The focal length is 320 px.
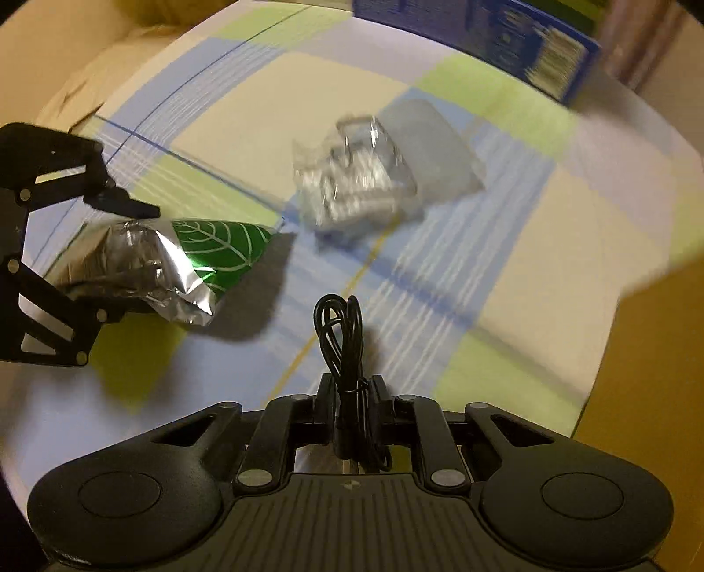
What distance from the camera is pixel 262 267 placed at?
0.641 feet

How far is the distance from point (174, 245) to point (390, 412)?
0.14m

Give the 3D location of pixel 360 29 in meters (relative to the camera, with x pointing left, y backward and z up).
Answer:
(-0.010, -0.272, 0.307)

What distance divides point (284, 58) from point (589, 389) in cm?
38.5

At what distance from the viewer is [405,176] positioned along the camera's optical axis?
7.14 inches

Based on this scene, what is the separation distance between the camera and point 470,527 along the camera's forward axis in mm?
43

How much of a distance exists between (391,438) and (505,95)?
0.31 metres

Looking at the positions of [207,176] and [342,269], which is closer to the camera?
[342,269]

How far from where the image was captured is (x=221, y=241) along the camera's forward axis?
16.6 cm

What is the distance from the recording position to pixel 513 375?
0.17m

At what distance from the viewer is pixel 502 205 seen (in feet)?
0.67

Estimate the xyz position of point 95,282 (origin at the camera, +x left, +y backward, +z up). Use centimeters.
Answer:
(14.5, -14.5, 1.3)

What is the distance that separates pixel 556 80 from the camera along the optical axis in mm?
214

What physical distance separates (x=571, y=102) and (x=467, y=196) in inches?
8.24

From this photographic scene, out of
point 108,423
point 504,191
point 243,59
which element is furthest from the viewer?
point 243,59

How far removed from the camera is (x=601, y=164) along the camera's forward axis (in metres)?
0.22

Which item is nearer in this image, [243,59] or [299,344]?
[299,344]

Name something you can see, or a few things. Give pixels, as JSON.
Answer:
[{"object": "coiled black cable", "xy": [341, 334]}]
